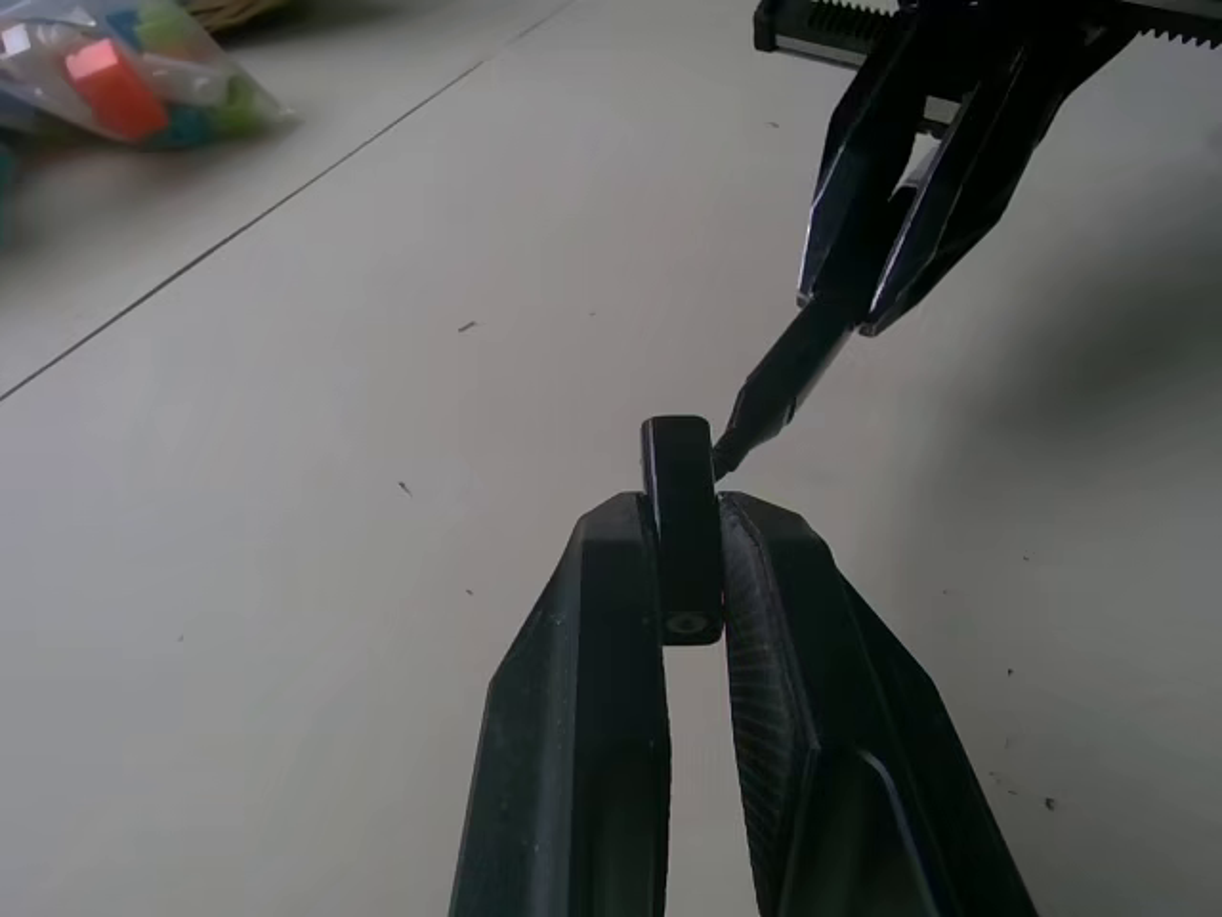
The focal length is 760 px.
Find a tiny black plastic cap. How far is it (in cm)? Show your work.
Pixel: (678, 526)
Edge pixels: (672, 417), (699, 644)
Span in pixels = √((699 - 672)² + (644 - 417)²) = 229 px
Physical span ≈ 3.1 cm
Distance = focal length · physical span / span in pixels = 760 · 3.1 / 229 = 10.3 cm
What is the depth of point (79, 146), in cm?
30.5
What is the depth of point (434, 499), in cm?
15.7
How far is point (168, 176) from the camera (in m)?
0.28
